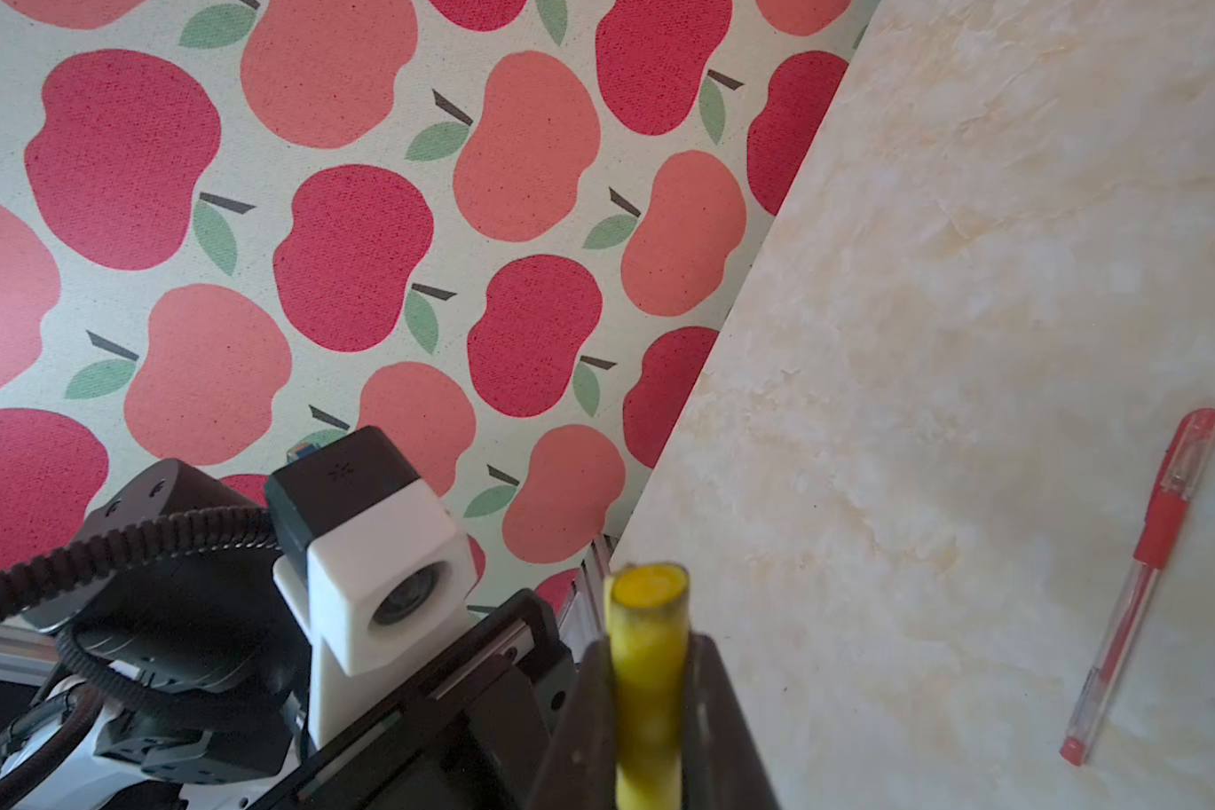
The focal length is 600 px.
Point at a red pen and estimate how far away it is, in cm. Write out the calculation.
Location: (1197, 434)
Edge pixels: (1067, 760), (1205, 408)
Size in pixels = sqrt((1205 - 1067)^2 + (760 - 408)^2) = 378 px
Actual size: about 15.3 cm
Distance from the camera = focal length * actual size / size in pixels = 600 * 15.3 / 378 = 24.3 cm
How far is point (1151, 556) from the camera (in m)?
0.254
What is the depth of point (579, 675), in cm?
8.7
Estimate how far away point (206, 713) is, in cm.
17.8
